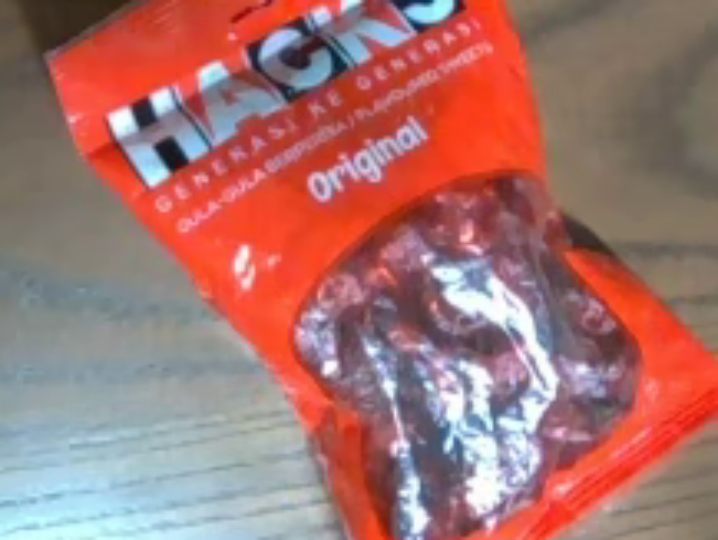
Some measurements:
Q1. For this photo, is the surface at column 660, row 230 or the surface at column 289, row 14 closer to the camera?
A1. The nearer one is the surface at column 289, row 14.

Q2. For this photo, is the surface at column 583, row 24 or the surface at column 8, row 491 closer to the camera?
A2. The nearer one is the surface at column 8, row 491.

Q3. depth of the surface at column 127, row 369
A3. About 25.5 cm from the camera.

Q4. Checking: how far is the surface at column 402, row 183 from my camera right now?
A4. Roughly 23.9 cm from the viewpoint.

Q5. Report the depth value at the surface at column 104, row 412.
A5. Looks like 25.4 cm.

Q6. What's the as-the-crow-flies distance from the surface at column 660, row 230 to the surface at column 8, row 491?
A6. Straight line: 18.5 cm.

